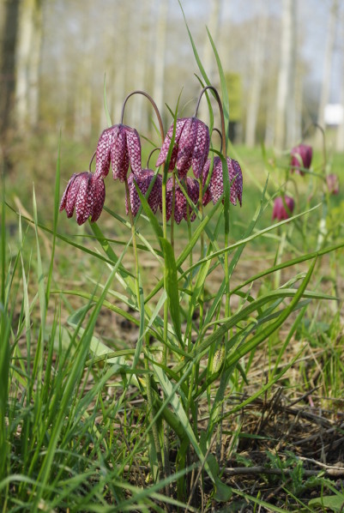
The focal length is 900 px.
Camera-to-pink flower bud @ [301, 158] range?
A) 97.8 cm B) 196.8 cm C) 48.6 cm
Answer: A) 97.8 cm
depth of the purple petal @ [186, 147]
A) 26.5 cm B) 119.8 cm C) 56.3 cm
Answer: C) 56.3 cm
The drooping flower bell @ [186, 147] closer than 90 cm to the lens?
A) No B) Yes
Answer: B) Yes
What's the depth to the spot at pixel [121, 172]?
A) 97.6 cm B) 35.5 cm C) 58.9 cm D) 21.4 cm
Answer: C) 58.9 cm
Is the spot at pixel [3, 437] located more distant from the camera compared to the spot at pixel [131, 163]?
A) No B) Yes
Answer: A) No
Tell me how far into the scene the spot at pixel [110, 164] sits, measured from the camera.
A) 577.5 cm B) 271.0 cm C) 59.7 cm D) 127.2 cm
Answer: C) 59.7 cm
